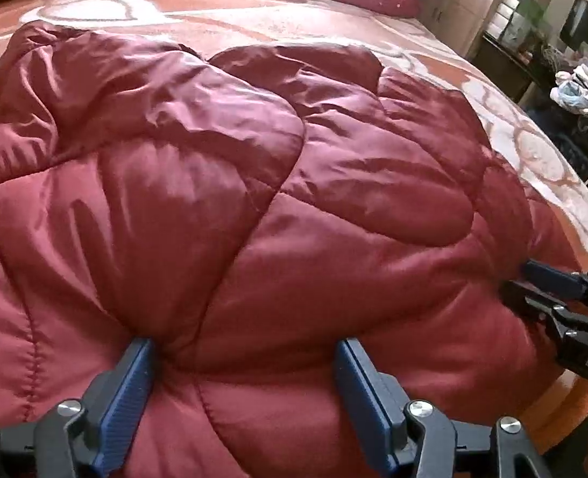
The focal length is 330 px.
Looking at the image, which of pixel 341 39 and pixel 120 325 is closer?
pixel 120 325

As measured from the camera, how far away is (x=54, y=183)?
0.11 metres

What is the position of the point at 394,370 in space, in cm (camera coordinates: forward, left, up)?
(11.3, -3.9, -4.8)

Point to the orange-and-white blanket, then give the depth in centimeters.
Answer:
[316, 23], 62.9 centimeters

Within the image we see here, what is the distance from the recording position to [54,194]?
0.356 feet

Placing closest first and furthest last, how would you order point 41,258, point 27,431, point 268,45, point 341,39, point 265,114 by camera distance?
point 27,431, point 41,258, point 265,114, point 268,45, point 341,39

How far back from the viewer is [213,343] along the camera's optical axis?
0.346 ft

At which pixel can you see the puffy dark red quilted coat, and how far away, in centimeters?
(209, 206), 11.6 centimeters

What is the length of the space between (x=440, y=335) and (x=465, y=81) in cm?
82.9

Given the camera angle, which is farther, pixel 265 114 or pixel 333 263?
pixel 265 114

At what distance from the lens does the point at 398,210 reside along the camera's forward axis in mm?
139

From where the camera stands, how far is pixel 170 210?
11.3 centimetres

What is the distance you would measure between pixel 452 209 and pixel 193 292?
0.419 ft

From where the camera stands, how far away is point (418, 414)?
0.07 meters

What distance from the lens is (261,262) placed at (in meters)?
0.11

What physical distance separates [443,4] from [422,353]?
258.0 cm

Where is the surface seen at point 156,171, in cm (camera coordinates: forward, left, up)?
(11.9, 5.2, 2.7)

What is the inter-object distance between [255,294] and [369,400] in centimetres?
5.1

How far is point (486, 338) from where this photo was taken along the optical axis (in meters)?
0.12
